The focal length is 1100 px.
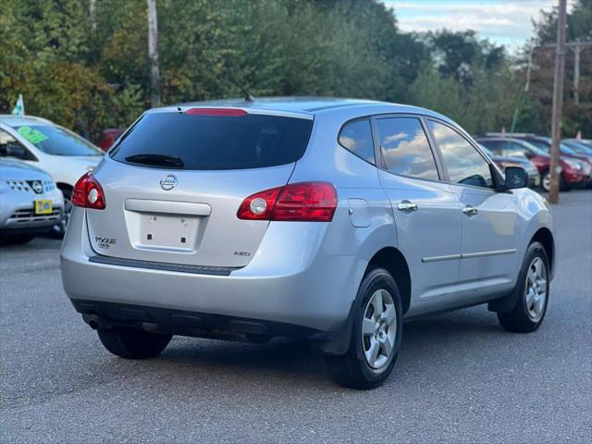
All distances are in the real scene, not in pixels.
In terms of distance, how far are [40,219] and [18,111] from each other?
328 inches

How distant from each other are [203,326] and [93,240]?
2.86ft

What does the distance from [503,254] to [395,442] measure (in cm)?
307

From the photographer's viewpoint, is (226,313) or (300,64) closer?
(226,313)

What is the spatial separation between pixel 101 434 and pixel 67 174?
36.0 feet

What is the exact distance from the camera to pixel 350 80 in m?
53.1

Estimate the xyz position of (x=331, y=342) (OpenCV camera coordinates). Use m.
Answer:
(0.19, 0.66, 6.01)

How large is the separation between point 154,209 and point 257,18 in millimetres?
38279

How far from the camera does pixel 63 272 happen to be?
643 cm

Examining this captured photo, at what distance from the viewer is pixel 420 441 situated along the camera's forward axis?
5312 mm

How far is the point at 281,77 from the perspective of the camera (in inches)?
1690

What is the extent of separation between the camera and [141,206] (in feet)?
20.0

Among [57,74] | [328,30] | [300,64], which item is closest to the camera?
[57,74]

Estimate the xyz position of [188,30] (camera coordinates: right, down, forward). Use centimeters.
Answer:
(-347, -615, 3556)

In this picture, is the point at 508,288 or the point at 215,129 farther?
the point at 508,288

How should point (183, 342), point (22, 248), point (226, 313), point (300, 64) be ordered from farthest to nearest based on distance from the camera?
1. point (300, 64)
2. point (22, 248)
3. point (183, 342)
4. point (226, 313)

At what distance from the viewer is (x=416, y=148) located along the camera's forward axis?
7.19 m

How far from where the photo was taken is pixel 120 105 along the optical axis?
1286 inches

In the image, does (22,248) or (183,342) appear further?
(22,248)

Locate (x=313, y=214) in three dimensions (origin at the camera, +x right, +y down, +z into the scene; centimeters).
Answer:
(9, -4, 585)

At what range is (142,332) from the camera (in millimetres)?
7008

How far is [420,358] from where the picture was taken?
24.4ft

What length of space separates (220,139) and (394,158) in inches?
48.3
